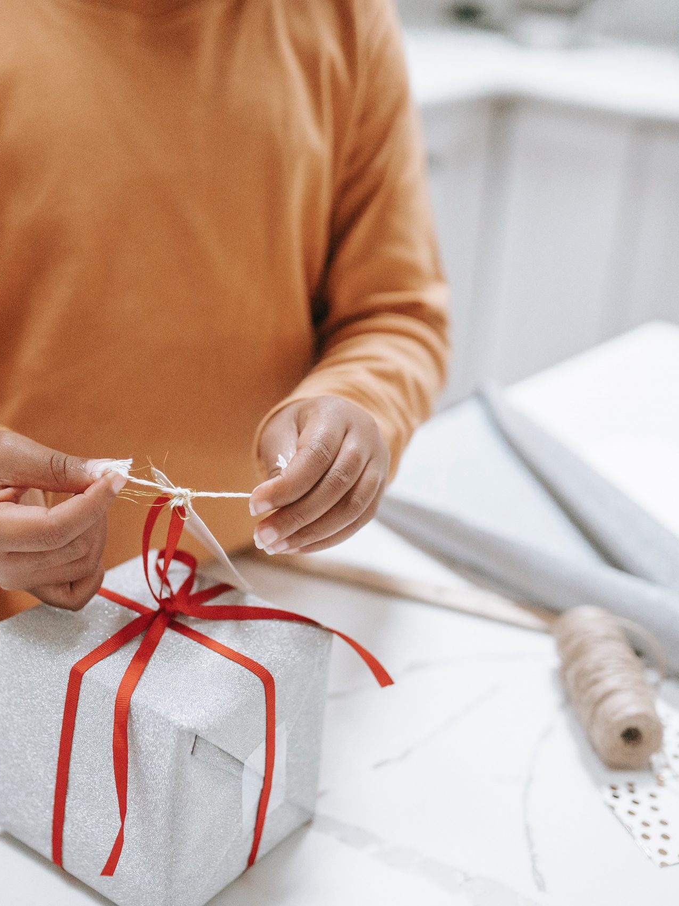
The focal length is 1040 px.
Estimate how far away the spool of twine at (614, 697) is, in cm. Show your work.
Edge pixels: (589, 605), (625, 769)
Physical size ≈ 11.5 cm
Size in the image = sqrt((625 - 589)^2 + (769 - 605)^2) = 168 px
Distance from the camera = focal length * physical size / size in the image = 1040 * 11.5 / 168 = 71.2 cm
